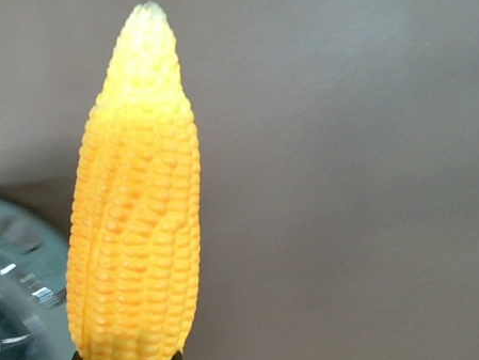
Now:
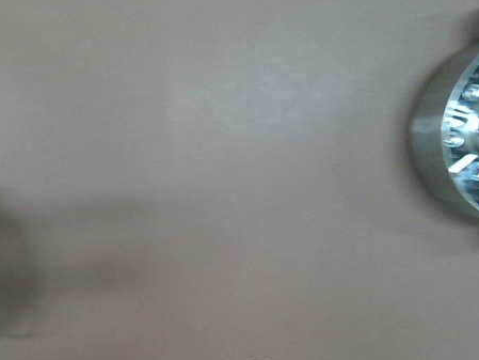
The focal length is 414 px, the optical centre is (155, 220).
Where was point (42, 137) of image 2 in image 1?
hidden
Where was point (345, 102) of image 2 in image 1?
out of view
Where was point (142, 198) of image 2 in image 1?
[358, 187]
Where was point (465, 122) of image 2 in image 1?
out of view
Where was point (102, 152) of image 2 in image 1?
[291, 115]
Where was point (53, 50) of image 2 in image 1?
out of view
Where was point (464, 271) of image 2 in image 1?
out of view
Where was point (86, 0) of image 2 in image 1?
out of view
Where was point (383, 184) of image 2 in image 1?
out of view
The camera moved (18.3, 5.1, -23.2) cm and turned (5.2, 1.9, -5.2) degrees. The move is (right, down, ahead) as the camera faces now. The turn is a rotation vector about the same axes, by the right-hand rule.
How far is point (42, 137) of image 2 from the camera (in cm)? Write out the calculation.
Match in image 1: hidden, so can't triangulate
Depth ≈ 59.0 cm
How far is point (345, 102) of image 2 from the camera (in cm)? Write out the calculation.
Match in image 1: out of view, so can't triangulate
Depth ≈ 54.5 cm
